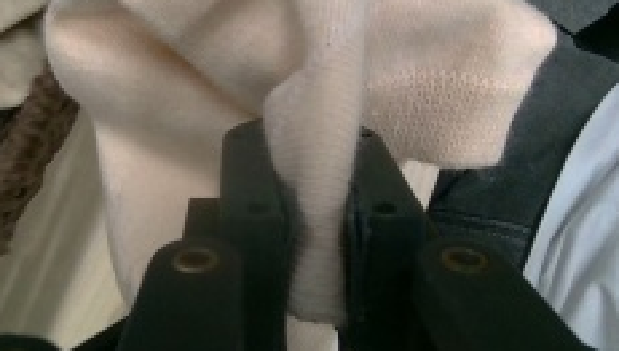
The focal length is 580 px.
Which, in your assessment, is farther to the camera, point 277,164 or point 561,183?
point 561,183

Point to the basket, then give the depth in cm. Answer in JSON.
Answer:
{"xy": [36, 143], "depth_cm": 13.1}

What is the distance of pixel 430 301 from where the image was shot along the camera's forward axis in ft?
0.23

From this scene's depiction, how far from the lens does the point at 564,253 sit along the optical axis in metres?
0.38

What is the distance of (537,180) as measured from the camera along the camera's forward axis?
1.334 ft

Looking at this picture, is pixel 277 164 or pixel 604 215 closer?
pixel 277 164

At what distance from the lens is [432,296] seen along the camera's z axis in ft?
0.23

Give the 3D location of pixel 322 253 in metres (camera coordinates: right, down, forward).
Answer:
(0.002, 0.011, 0.089)

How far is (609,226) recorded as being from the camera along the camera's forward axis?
0.38 metres

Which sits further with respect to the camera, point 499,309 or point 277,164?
point 277,164

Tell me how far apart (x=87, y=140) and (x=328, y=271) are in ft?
0.60

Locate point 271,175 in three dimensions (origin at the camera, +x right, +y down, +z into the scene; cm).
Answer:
(-0.6, 0.0, 8.8)

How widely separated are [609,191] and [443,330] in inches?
14.18

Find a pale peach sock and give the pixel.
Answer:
(290, 52)

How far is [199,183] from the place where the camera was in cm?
13.4

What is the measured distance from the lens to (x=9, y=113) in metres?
0.22

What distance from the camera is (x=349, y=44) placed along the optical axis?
90 mm

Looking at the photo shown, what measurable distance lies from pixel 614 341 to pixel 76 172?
30.2cm

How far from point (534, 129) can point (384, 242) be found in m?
0.36
